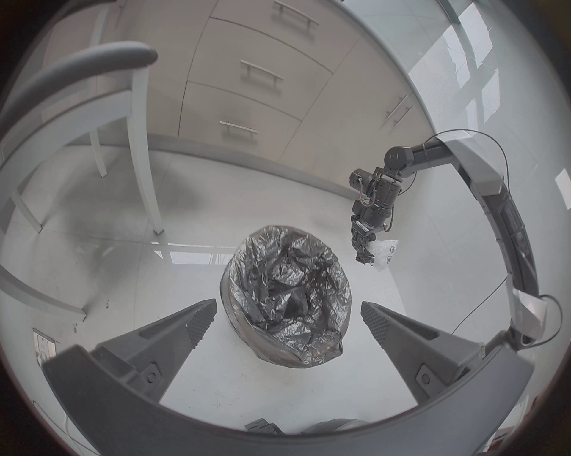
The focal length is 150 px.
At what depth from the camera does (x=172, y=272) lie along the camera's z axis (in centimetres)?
35.1

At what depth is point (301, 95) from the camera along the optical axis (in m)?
0.46

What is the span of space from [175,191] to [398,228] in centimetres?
124.2

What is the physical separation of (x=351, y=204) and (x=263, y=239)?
3.453 ft

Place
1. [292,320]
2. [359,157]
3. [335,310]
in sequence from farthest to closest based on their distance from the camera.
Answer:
[359,157] → [335,310] → [292,320]

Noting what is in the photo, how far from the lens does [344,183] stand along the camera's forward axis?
0.94 metres

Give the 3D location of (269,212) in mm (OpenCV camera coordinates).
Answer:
(-69, -61, 654)

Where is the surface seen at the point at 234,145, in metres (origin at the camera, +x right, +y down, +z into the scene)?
(-0.216, -0.345, 0.586)

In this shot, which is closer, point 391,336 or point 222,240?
point 391,336

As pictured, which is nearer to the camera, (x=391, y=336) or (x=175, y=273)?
(x=391, y=336)

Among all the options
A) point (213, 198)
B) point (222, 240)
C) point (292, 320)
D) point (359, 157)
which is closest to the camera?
point (292, 320)

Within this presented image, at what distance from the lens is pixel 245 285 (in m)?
0.21

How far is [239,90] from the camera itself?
40.4cm

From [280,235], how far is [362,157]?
77.5 centimetres

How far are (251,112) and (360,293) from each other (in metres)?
0.90

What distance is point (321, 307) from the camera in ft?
0.93

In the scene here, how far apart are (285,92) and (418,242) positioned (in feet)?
3.48

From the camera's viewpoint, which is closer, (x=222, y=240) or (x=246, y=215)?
(x=222, y=240)

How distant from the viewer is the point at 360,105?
50.8cm

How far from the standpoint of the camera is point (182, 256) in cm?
38.8

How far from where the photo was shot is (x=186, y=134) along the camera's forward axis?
48.2 centimetres

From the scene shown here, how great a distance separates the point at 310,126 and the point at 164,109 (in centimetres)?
57.7

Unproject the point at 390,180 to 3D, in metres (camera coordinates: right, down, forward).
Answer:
(0.243, -0.109, 0.307)
